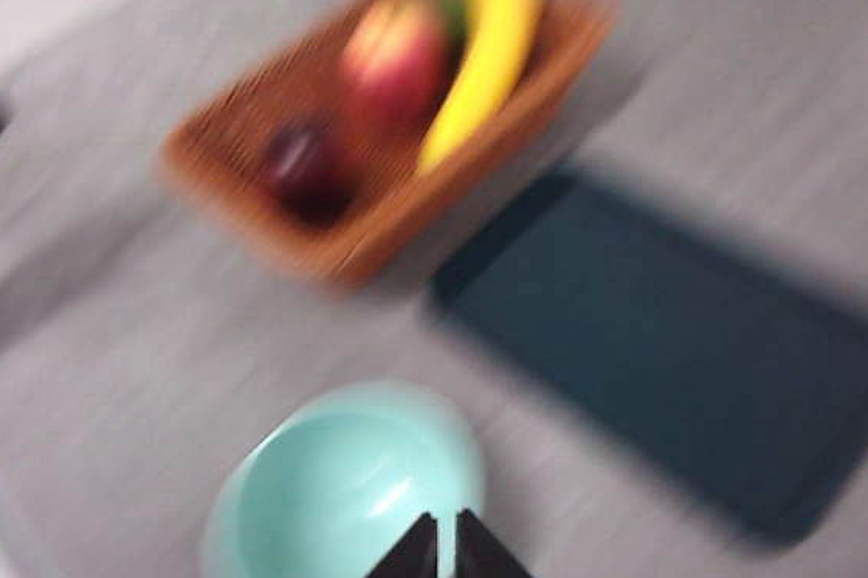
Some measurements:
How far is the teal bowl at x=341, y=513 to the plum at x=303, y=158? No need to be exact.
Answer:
Around 24 centimetres
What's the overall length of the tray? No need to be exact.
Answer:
Around 27 centimetres
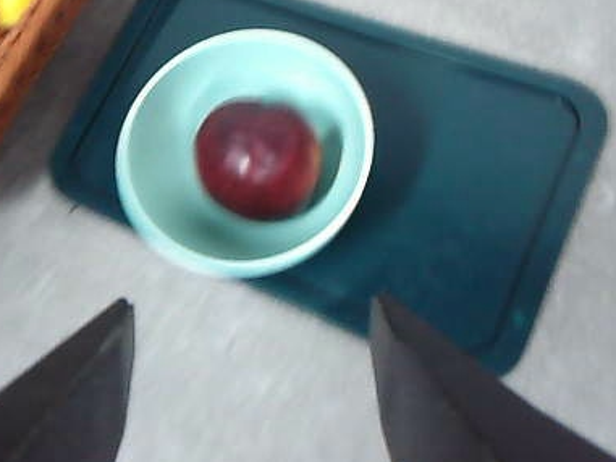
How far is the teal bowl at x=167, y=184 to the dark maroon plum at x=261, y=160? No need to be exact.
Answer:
Around 6 centimetres
